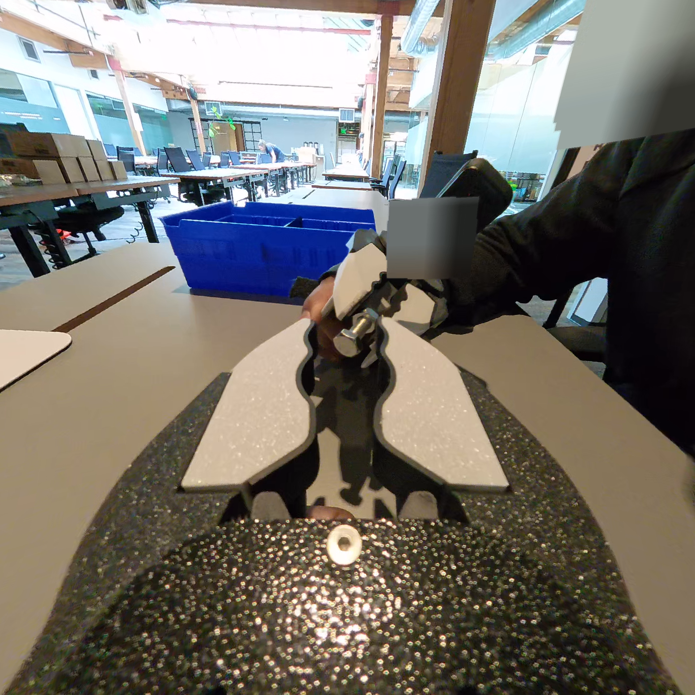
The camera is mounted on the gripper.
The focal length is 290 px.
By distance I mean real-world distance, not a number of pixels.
Pixel x=458, y=467 and pixel x=102, y=29 sit about 7.983 metres from each other.
Pixel x=66, y=459 and pixel x=531, y=302 sit about 2.398 metres from each other.
Pixel x=309, y=337 and pixel x=651, y=459 sit about 0.277 metres from each other.
Out of pixel x=309, y=337 and pixel x=102, y=29, closest to the camera is pixel x=309, y=337.
Along the camera's viewing axis, pixel x=651, y=459 is 0.218 metres out.
In this photo, of pixel x=613, y=468 and pixel x=458, y=467, the one closer to the camera is pixel x=458, y=467.
